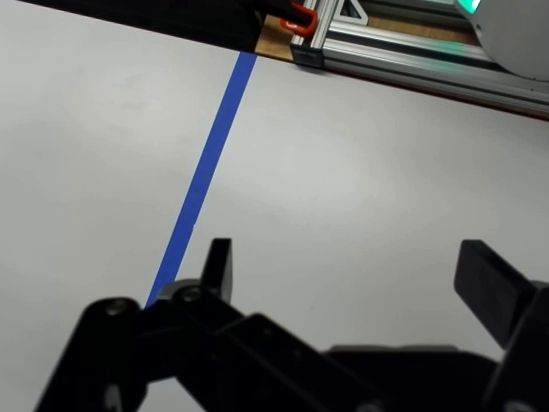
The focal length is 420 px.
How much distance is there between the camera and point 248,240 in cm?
48.3

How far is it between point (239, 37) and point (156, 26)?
12.2 cm

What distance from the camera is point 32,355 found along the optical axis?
515 mm

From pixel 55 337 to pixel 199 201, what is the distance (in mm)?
246

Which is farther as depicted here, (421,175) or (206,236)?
(206,236)

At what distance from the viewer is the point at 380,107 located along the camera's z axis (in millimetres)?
478

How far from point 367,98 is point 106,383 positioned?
452 mm

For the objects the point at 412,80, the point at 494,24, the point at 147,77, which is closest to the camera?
the point at 494,24

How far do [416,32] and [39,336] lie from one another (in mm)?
580

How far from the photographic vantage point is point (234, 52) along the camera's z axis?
0.525 metres

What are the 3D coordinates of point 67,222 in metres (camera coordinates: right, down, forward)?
(-0.267, 0.021, 0.534)

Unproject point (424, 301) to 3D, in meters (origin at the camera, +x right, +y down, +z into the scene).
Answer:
(0.154, 0.099, 0.436)

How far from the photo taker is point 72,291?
0.518 meters

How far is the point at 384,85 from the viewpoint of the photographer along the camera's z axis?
49.1cm

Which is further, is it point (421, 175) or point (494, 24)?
point (421, 175)

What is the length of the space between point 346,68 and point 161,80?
23.5 centimetres

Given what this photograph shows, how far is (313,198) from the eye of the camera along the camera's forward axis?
1.562 feet

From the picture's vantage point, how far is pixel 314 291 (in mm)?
460

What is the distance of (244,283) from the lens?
0.476m

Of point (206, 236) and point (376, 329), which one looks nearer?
point (376, 329)

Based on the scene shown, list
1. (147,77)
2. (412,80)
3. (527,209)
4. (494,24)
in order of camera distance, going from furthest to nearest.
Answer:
1. (147,77)
2. (412,80)
3. (527,209)
4. (494,24)

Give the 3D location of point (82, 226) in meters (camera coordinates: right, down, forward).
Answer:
(-0.245, 0.027, 0.529)

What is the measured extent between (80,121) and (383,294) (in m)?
0.440
